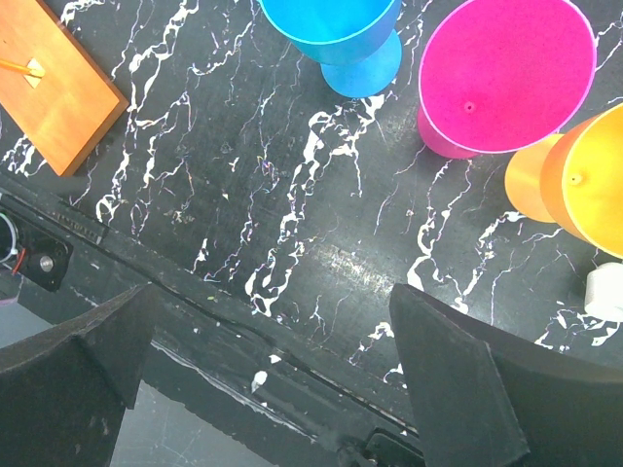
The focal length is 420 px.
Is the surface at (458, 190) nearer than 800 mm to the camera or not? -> Yes
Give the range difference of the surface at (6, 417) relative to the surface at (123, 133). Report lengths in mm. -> Around -399 mm
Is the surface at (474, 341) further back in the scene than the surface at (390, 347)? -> No
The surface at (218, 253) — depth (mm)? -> Around 454 mm
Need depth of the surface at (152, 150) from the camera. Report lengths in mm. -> Around 456 mm
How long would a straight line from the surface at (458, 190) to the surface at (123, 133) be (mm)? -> Around 359 mm
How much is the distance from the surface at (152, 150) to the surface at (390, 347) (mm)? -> Around 329 mm
